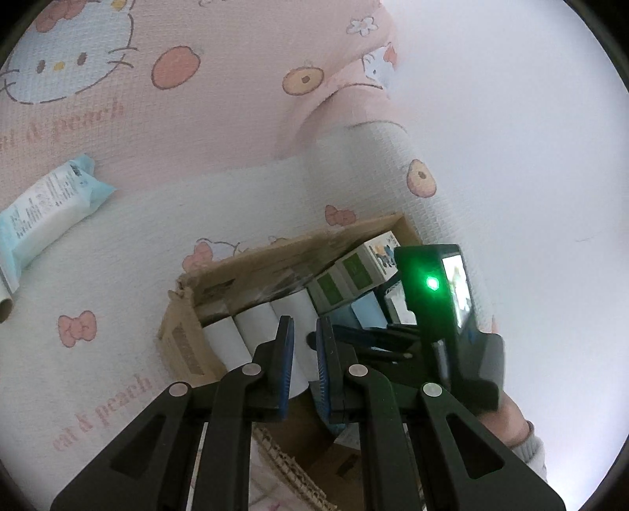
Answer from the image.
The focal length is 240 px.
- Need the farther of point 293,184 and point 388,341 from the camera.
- Point 293,184.
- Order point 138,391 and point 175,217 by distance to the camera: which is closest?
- Point 138,391.
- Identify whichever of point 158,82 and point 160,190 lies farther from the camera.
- Point 160,190.
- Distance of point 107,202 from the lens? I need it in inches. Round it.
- Around 9 in.
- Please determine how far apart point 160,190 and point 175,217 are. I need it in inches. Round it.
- Around 2 in.
